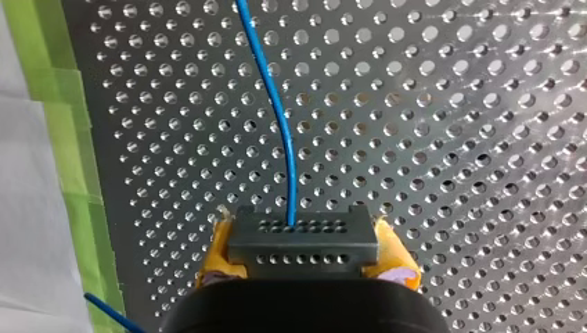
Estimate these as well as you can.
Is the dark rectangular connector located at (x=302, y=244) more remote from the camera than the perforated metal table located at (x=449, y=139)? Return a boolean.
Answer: false
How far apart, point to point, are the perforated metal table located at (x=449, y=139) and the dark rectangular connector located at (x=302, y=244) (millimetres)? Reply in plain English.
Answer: The estimated distance from the dark rectangular connector located at (x=302, y=244) to the perforated metal table located at (x=449, y=139) is 196 millimeters.
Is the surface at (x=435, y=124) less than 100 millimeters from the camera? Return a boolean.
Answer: false
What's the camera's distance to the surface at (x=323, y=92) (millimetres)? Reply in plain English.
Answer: Seen from the camera, the surface at (x=323, y=92) lies at a depth of 283 millimeters.
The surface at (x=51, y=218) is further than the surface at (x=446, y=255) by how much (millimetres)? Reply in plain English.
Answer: The range offset of the surface at (x=51, y=218) beyond the surface at (x=446, y=255) is 76 millimeters.
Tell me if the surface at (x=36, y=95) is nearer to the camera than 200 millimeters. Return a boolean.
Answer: false
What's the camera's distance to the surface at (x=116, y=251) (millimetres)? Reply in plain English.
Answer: The range from the camera to the surface at (x=116, y=251) is 385 millimeters.
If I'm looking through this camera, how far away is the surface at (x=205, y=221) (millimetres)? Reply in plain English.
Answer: From the lens, the surface at (x=205, y=221) is about 348 millimeters away.
